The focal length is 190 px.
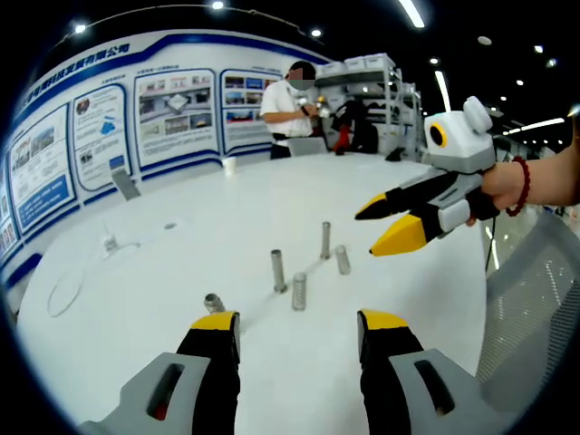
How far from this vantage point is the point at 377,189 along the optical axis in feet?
1.941

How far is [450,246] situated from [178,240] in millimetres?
547

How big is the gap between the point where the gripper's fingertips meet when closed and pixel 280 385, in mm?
82

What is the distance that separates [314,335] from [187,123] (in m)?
2.258

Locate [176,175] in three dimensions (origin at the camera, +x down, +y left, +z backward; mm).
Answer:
(-521, 1316, -1792)

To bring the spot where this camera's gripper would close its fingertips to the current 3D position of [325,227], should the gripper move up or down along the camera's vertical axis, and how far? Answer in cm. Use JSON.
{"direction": "up", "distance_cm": 5.1}

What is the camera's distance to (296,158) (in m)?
1.344

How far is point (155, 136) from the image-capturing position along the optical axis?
1.460 metres

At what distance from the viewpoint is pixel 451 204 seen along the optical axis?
0.116 metres

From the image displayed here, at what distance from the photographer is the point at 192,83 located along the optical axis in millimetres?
1489

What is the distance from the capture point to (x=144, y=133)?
1.358 meters

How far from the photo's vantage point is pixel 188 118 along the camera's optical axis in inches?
64.69

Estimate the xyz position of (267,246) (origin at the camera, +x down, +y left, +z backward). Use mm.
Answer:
(40, 46, -322)

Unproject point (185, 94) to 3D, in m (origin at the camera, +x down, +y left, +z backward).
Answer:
(-1.393, 1.198, -1.497)

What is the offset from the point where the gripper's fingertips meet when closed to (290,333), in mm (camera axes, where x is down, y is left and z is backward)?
(55, 8, -56)

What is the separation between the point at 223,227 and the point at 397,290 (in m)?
0.344

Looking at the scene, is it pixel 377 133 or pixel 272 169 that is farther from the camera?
pixel 377 133

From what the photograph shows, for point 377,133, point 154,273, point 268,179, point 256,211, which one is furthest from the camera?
point 377,133

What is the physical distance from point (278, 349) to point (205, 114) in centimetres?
232.5

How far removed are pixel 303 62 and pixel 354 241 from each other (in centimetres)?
161.3

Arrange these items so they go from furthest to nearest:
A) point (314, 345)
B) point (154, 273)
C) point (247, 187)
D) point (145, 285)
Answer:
point (247, 187), point (154, 273), point (145, 285), point (314, 345)

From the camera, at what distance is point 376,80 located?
6.301ft

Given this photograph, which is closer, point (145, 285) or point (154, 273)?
point (145, 285)

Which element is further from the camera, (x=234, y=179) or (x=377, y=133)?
(x=377, y=133)

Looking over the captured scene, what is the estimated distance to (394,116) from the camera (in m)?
1.934

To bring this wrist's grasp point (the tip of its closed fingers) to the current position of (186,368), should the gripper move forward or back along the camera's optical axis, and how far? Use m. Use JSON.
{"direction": "back", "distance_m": 0.064}

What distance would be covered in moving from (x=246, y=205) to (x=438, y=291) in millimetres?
472
